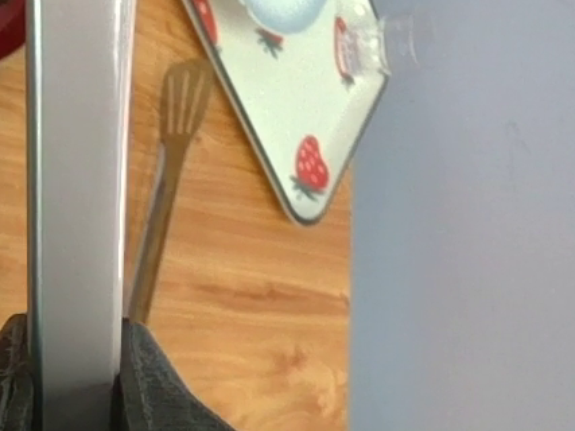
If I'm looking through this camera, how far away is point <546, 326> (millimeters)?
857

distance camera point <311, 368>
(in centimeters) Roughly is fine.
79

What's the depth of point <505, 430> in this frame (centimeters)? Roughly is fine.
86

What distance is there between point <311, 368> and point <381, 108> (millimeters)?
299

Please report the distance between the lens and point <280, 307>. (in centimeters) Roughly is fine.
75

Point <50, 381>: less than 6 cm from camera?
No.

